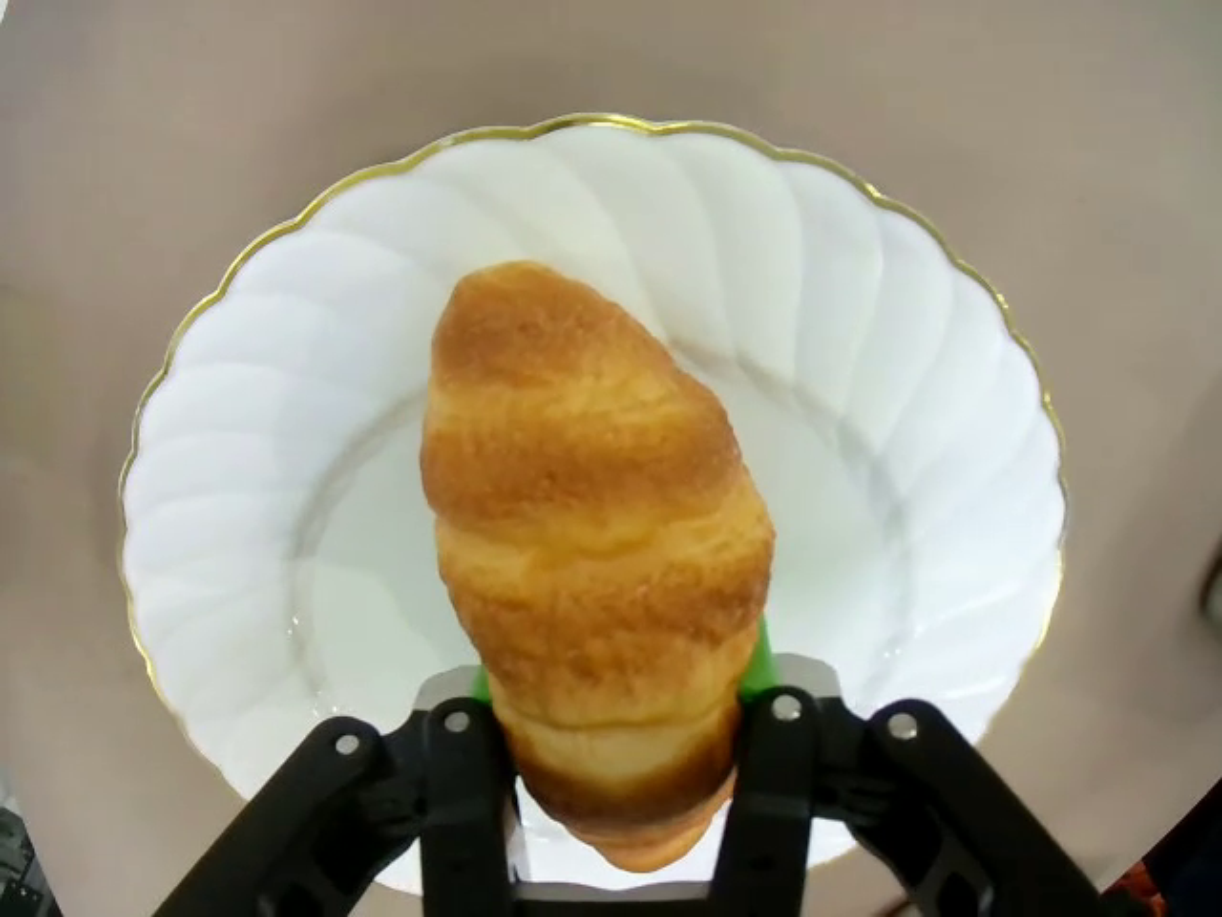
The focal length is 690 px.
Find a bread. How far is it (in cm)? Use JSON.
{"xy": [590, 574], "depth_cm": 9.2}
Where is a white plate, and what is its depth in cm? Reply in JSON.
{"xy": [917, 381], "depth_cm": 12.3}
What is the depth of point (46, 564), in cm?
13.9
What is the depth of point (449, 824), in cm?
8.4
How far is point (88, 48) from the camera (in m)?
0.089
